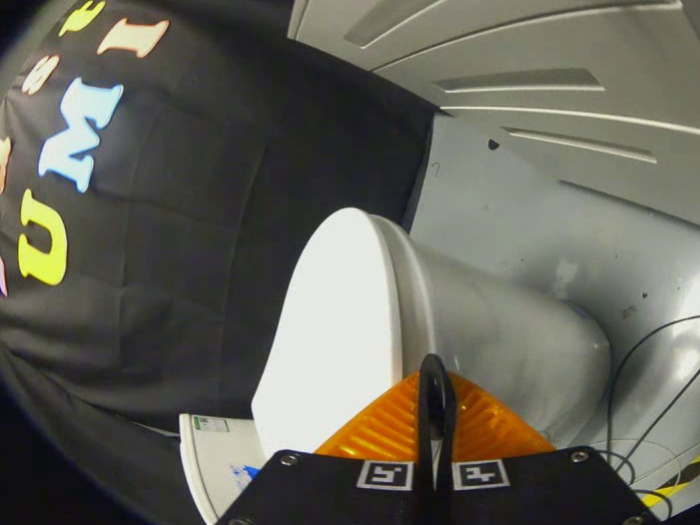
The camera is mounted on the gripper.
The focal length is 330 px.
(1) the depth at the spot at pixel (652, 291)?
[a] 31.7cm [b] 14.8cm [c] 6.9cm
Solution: [a] 31.7cm
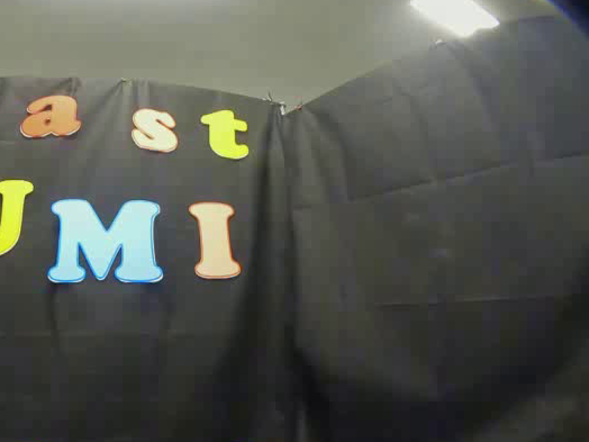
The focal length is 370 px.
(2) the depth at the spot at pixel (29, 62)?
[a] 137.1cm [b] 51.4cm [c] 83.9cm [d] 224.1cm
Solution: [d] 224.1cm
